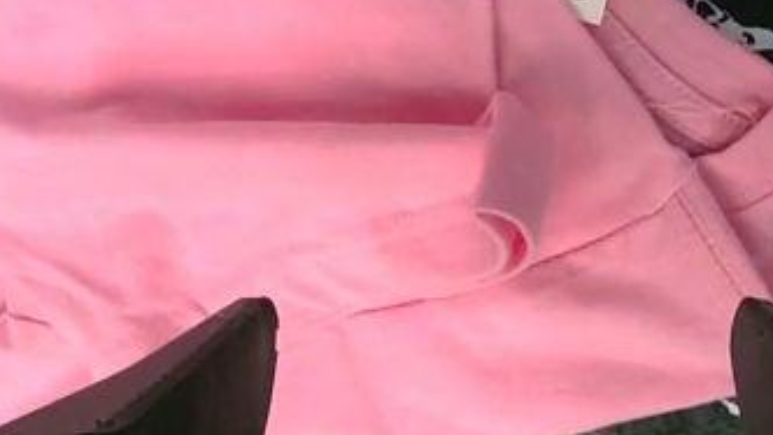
Prompt: If the camera were level and pointing due north, would the pink cloth at pixel <159, 26> be toward the west or east?
[a] west [b] east
Response: a

Prompt: Which way should the camera pan to push the pink cloth at pixel <159, 26> further from the centre of the view, right or left?
[a] left [b] right
Response: b

